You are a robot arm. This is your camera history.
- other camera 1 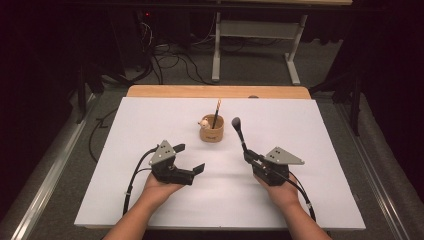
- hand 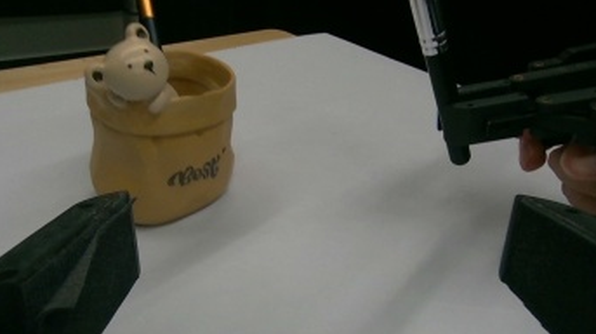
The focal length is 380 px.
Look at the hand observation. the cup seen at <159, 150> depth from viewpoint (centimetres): 18.9
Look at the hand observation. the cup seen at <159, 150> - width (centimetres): 7.2
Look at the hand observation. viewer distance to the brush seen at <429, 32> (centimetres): 18.2
